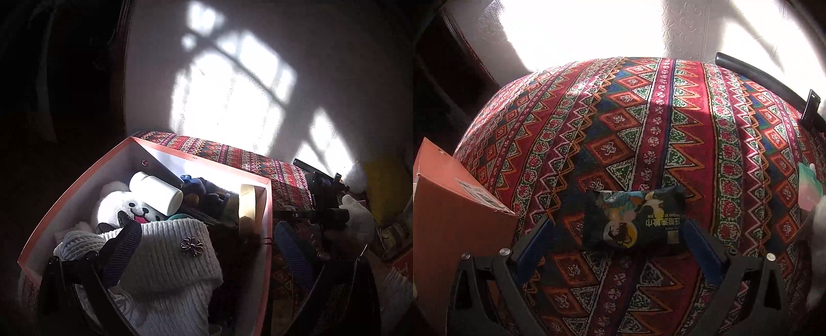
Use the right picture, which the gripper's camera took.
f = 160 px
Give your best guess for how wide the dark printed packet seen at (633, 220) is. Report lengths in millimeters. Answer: 40 millimeters
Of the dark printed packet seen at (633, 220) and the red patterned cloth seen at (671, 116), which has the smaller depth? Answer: the dark printed packet
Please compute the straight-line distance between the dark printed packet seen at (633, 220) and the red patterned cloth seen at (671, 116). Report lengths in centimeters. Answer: 10.4 centimeters
